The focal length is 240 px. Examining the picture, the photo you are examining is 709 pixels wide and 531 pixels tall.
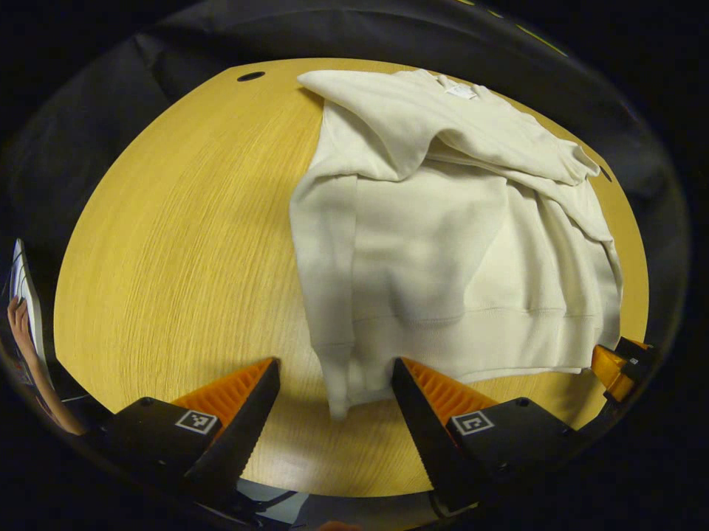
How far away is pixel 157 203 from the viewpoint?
0.500 feet

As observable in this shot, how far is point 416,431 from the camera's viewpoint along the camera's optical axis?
8.8 cm

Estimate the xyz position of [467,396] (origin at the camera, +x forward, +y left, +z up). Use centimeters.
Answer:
(9.1, -5.7, -7.3)

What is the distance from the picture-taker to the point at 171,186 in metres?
0.157

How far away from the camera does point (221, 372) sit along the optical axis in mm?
133

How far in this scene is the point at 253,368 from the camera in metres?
0.120

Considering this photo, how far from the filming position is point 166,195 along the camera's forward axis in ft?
0.509

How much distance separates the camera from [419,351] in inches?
5.71

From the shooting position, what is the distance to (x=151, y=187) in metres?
0.154

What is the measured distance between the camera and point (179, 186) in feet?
0.519
